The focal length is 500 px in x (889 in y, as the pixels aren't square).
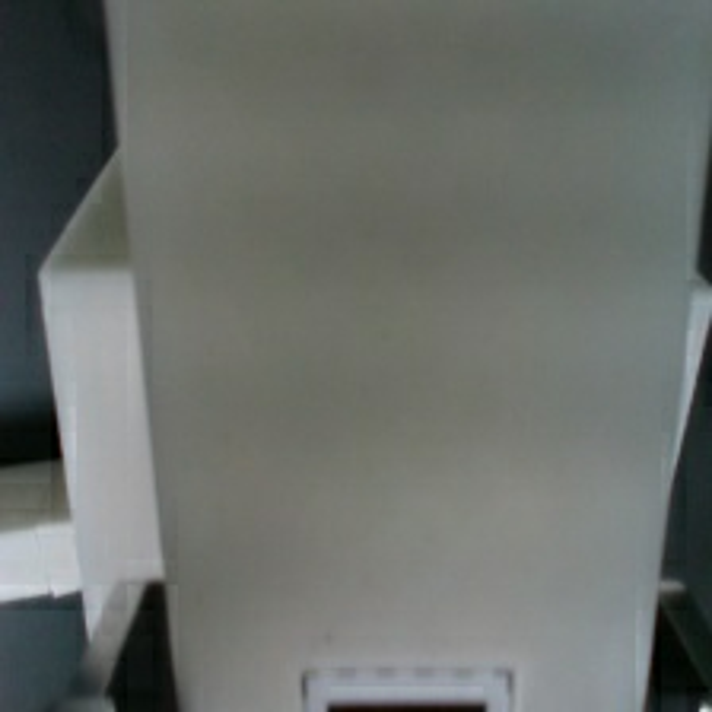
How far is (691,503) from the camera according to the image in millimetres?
291

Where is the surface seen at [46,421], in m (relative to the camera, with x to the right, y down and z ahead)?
(-0.147, 0.019, 0.235)

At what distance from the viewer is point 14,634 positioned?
25.9cm

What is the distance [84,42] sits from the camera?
19.8cm

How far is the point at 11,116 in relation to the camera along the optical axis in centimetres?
20.2

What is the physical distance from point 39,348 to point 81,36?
8.2 cm

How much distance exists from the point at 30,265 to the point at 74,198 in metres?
0.03

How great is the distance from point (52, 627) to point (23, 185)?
5.19 inches

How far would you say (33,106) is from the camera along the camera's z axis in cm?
20.2

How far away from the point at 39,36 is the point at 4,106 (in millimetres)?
23

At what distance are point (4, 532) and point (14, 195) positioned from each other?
3.18 inches

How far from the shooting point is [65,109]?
203mm

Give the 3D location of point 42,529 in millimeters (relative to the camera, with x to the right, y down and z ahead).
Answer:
(-136, 43, 216)

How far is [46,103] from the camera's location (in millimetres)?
202

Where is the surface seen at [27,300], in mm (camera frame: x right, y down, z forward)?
(-146, -12, 221)

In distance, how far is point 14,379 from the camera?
22.8 centimetres

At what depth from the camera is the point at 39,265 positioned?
0.713 ft

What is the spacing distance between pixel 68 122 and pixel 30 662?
0.546 ft
